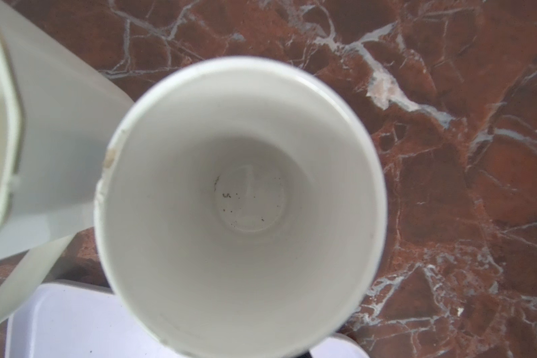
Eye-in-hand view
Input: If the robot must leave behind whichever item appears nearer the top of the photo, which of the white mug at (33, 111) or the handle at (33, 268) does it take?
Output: the handle
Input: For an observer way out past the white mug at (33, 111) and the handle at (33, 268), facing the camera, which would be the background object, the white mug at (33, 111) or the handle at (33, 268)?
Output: the white mug
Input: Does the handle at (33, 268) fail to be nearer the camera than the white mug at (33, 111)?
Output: yes
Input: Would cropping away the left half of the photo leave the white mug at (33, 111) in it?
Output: no
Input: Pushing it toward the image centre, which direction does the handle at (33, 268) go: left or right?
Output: right
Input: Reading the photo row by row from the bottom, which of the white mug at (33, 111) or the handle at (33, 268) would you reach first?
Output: the handle
